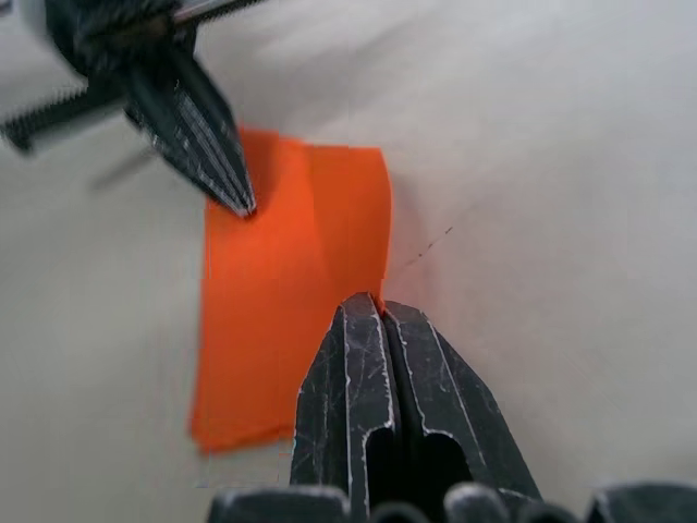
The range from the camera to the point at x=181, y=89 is 16 cm.
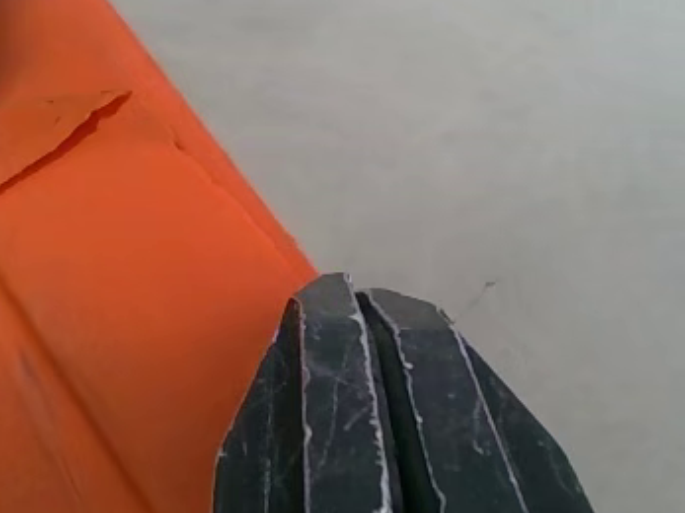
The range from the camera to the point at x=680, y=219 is 12 cm.
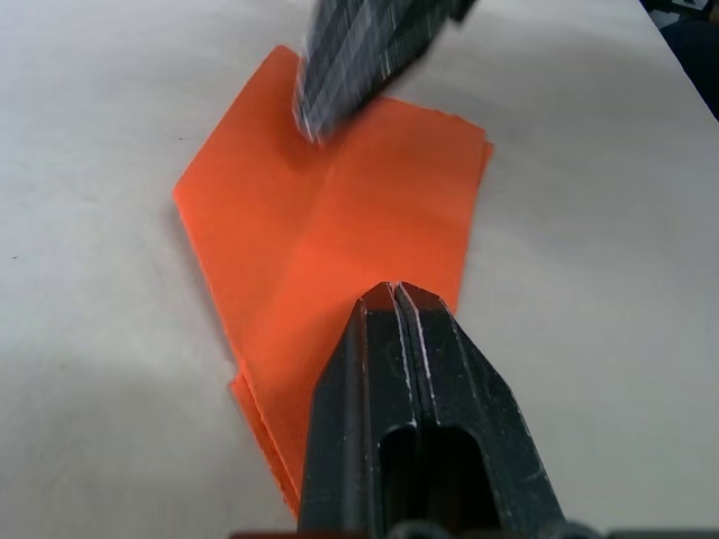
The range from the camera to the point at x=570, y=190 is 13 cm.
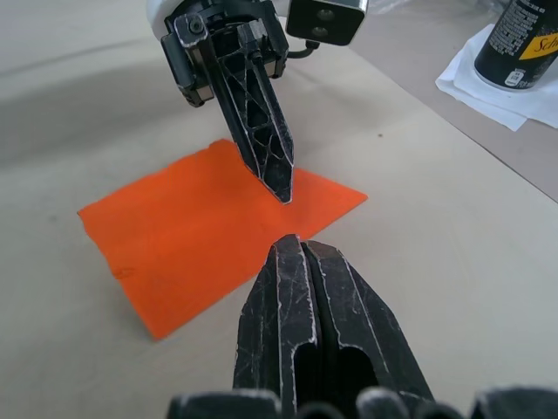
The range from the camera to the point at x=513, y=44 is 26 cm.
